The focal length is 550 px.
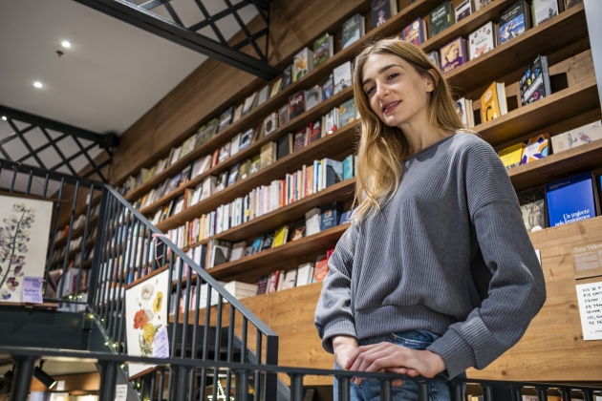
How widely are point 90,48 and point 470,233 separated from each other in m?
5.11

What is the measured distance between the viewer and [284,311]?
319 cm

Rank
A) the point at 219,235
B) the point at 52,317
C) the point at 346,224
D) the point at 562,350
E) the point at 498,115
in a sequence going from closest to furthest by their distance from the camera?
the point at 562,350 → the point at 498,115 → the point at 346,224 → the point at 52,317 → the point at 219,235

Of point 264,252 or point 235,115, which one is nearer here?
point 264,252

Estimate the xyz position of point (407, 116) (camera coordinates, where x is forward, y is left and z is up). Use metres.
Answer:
(1.16, -0.23, 0.18)

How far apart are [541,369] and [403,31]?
202cm

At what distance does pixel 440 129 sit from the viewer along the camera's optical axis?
115cm

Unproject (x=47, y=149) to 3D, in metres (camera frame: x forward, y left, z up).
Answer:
(7.44, 3.46, 0.70)

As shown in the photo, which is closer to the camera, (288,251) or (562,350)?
(562,350)

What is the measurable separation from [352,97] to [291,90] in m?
0.69

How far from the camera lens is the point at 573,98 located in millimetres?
2180

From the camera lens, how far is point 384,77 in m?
1.19

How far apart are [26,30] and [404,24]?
366 cm

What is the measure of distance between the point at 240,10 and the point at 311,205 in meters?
2.22

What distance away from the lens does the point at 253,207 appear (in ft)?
12.9

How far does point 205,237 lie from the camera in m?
4.44

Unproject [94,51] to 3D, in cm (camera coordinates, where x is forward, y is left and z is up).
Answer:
(531, 201, 145)

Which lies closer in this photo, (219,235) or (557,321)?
(557,321)

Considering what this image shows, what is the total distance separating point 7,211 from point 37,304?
0.64 meters

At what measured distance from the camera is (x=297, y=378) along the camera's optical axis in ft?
2.49

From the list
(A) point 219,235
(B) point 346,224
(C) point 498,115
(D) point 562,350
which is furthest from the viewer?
(A) point 219,235

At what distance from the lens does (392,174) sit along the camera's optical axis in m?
1.15

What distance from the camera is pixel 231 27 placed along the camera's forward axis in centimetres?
499
